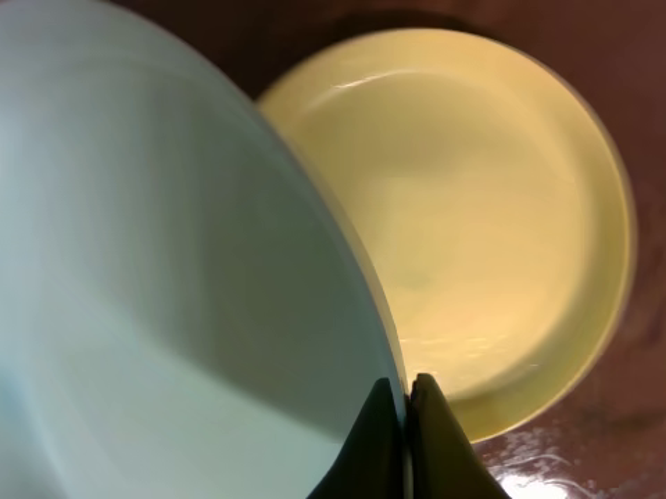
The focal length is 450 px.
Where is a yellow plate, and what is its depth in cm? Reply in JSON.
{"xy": [454, 147], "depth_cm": 21.9}
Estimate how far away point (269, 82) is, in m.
0.217
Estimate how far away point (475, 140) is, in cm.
22.0
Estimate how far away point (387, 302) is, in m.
0.218
